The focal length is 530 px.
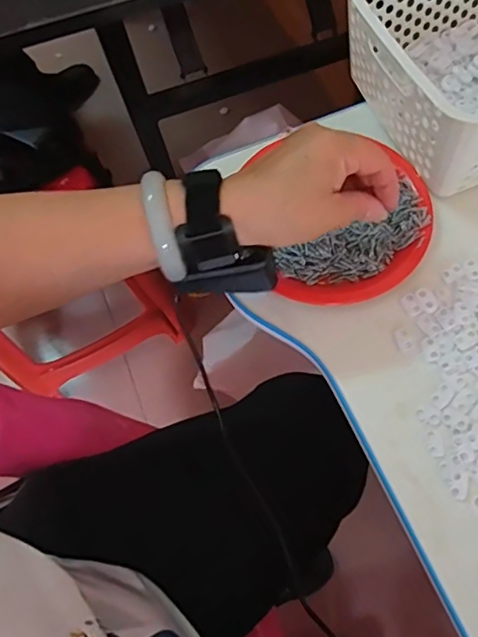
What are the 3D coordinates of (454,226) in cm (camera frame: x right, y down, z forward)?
(18.3, -8.0, 41.8)

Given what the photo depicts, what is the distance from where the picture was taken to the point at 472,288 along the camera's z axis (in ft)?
1.293

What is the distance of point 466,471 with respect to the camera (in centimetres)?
34.8

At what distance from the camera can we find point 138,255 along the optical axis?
333 mm

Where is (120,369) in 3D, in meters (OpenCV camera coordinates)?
(-0.228, 0.092, 1.140)

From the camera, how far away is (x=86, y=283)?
0.343 m

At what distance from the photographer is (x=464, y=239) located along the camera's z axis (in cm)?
41.3

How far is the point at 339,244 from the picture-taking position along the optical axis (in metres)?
0.420

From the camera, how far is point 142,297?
3.209 ft

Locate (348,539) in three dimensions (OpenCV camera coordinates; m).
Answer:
(0.201, 0.379, 0.958)

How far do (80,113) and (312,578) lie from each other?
122.2 centimetres

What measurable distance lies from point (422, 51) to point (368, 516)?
780 mm

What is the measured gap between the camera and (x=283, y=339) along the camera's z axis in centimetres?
39.4

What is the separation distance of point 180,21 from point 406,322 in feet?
1.516

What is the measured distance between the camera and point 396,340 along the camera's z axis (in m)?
0.388
